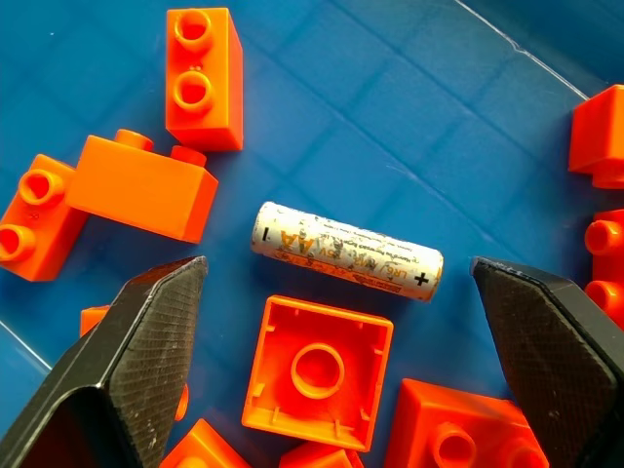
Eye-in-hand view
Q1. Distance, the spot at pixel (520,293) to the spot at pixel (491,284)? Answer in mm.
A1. 12

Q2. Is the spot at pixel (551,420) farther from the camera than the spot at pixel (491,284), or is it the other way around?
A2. spot at pixel (491,284)

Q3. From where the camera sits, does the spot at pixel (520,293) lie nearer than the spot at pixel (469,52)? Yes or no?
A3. Yes

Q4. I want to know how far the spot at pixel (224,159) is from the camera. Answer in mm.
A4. 113

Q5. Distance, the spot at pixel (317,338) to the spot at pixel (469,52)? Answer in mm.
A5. 95

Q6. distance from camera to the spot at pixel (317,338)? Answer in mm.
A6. 96

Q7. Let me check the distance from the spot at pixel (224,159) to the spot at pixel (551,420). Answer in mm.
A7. 99

